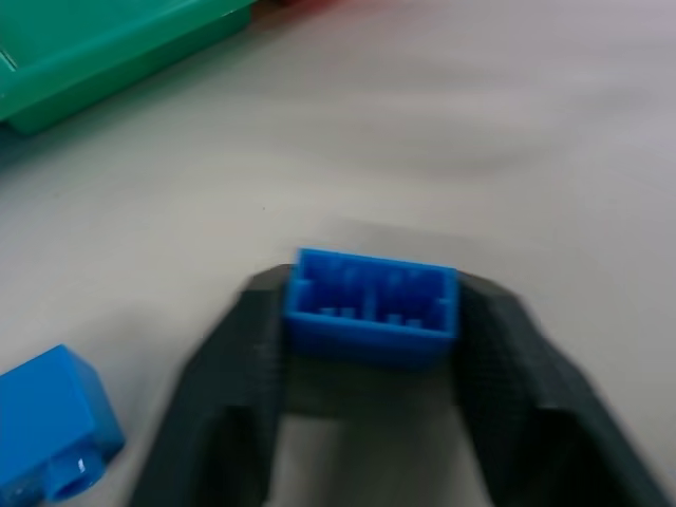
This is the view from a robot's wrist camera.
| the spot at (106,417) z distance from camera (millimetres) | 83 |
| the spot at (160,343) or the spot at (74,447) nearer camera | spot at (74,447) |
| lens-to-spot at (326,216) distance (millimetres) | 112 |
